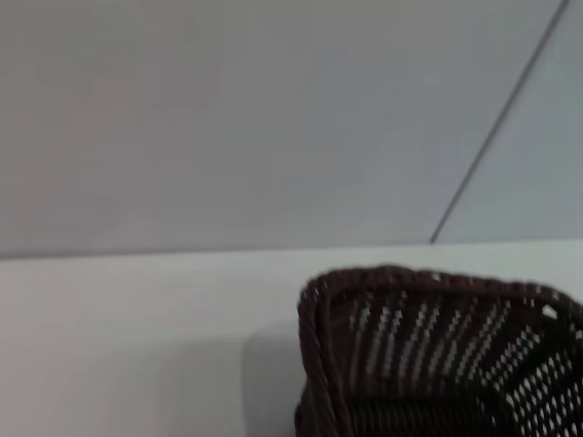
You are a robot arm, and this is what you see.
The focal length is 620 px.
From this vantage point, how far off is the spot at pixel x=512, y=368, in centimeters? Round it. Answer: 45 centimeters.
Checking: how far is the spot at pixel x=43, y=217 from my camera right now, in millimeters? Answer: 464 millimeters.
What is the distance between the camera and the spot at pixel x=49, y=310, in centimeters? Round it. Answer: 45 centimeters.
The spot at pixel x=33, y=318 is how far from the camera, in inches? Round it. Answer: 17 inches.
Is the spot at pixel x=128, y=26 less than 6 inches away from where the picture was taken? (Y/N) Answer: N.
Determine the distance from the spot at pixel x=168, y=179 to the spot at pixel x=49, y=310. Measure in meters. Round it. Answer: 0.13 meters.
